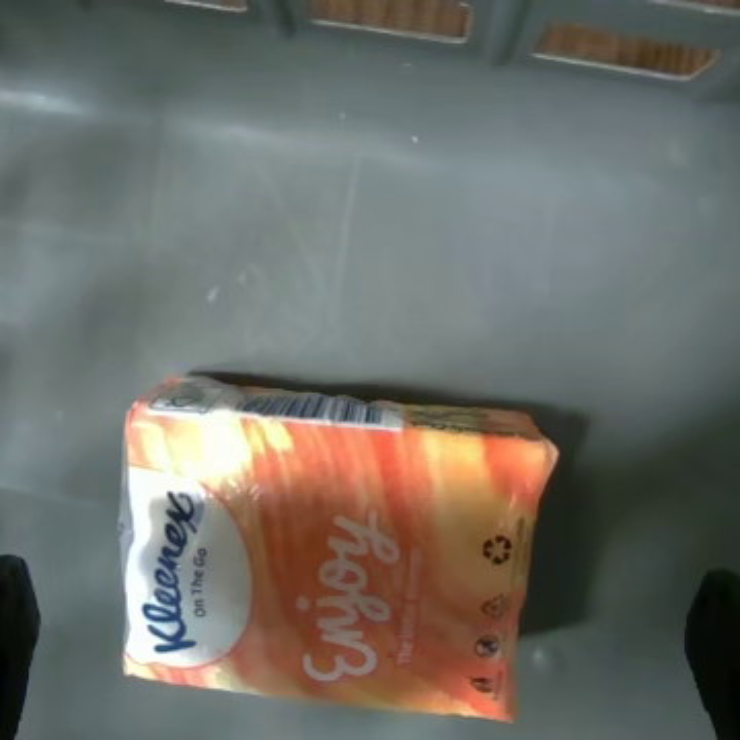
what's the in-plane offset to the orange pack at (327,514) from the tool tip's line left 0.6 cm / up 0.3 cm
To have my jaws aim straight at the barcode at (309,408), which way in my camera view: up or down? up
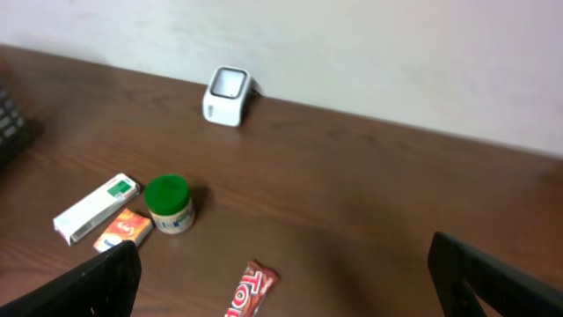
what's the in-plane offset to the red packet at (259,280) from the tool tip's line left 3.0 cm / down 25.8 cm
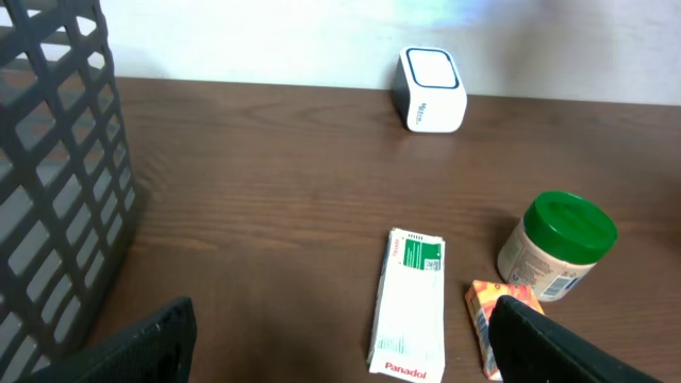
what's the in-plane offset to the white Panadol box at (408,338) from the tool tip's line right 4.9 cm / down 13.8 cm
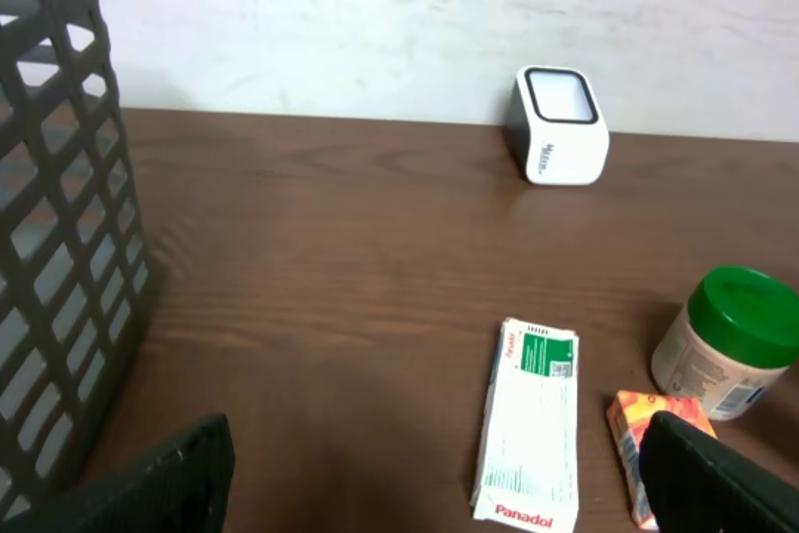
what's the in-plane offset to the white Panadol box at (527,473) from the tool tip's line right 4.9 cm / down 13.8 cm
